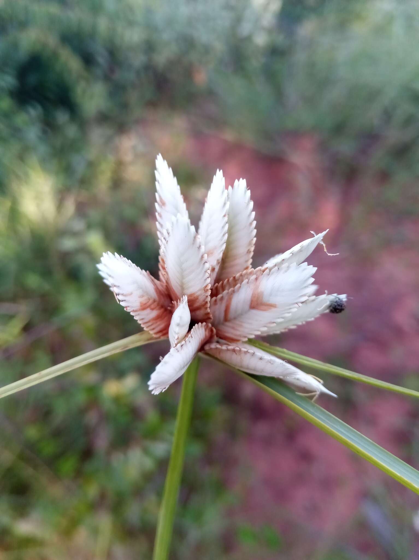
What's the distance to the white petal-like scale at pixel (265, 365) from the camera position (meters)? Return JSON. -> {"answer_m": 0.045}
So how far away from us is the white flower head in this picture (meters)? Return JSON. -> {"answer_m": 0.050}
What is the depth value of the point at (295, 279) (meters)? Return JSON. -> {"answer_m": 0.044}
Range to the white spikelet at pixel (296, 252) (meters)? Return JSON. -> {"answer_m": 0.047}
If you stretched a string from the point at (183, 265) straight to the white petal-like scale at pixel (265, 365), how long would it be (meters)? Return JSON. -> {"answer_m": 0.015}
Please tell me the depth of the point at (183, 265) as seen from the camera. (in meters) Return JSON. -> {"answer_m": 0.044}
How far is the point at (201, 300) from where the picture was taken (meters)? Return JSON. -> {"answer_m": 0.048}
please estimate depth for the point at (235, 308)
(in meters) Return JSON. -> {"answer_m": 0.048}
